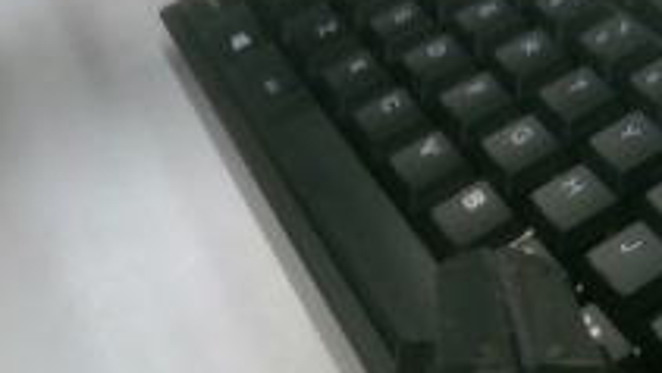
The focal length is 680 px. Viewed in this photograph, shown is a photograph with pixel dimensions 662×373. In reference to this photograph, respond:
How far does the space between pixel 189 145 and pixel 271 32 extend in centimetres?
4.0

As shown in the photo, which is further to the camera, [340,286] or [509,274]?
[340,286]

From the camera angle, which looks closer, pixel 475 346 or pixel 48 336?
pixel 475 346

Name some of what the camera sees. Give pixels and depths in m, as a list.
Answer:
- keyboard (647, 130): 0.142 m

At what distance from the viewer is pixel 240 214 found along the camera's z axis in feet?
0.608

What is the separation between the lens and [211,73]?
0.202 metres

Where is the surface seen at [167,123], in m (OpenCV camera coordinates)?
(-0.048, -0.018, 0.216)

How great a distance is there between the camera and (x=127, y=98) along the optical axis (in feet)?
0.749

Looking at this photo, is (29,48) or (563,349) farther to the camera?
(29,48)

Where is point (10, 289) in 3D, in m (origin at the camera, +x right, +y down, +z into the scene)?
(-0.082, 0.028, 0.189)

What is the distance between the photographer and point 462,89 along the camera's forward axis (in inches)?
6.51

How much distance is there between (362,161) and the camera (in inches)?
6.63

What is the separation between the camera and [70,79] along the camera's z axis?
0.792ft

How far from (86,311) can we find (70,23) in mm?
126

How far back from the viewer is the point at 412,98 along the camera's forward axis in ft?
0.577

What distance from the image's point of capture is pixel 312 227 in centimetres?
15.8

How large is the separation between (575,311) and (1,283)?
0.159m

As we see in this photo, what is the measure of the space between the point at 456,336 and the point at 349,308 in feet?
0.211
